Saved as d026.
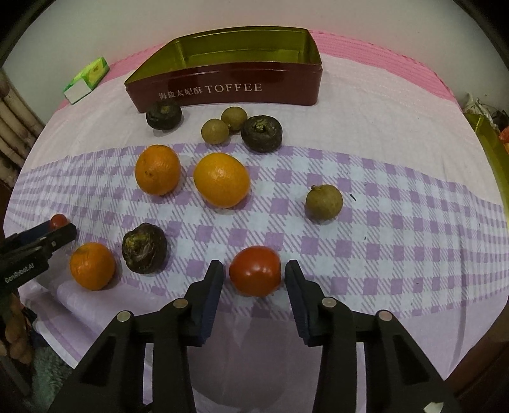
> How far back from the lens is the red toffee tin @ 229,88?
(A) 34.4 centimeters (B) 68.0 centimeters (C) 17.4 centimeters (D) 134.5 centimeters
C
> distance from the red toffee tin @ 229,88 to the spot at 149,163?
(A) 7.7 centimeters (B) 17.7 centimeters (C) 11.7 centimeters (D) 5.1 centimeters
C
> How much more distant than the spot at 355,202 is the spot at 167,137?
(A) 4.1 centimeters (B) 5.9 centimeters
A
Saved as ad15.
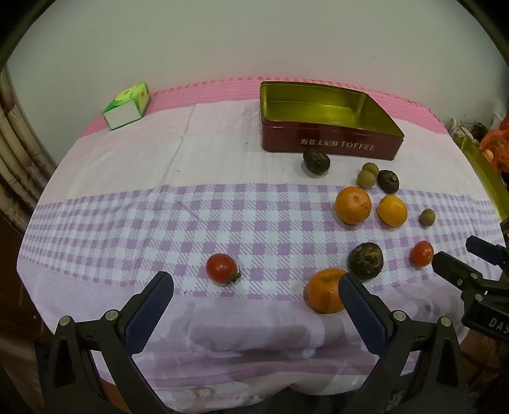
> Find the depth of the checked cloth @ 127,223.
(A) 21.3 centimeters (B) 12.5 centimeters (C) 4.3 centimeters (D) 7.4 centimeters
A
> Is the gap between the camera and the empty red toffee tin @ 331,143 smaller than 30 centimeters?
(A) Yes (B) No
A
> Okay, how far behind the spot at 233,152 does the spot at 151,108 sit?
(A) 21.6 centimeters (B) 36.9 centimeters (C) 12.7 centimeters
C
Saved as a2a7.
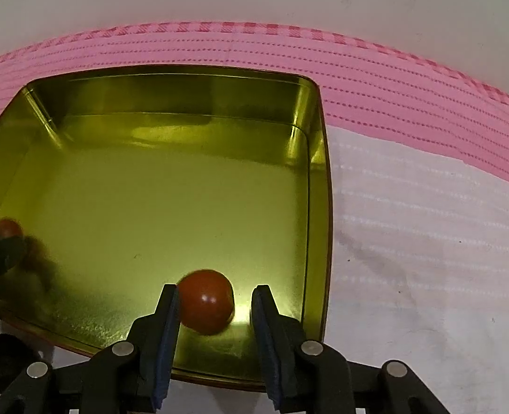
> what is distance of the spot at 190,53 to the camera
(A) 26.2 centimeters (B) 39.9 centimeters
A
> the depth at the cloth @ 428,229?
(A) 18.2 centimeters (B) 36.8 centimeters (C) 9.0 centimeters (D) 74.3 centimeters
A
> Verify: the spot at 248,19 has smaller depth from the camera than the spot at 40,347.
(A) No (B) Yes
A
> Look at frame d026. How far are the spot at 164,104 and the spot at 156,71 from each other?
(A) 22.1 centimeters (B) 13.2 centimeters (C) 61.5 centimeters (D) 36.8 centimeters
B
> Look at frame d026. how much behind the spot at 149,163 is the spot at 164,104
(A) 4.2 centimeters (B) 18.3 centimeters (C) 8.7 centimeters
A
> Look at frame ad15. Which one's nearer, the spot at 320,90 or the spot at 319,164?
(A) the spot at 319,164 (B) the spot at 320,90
A
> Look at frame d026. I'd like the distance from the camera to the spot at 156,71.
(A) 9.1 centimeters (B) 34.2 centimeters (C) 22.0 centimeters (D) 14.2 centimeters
C
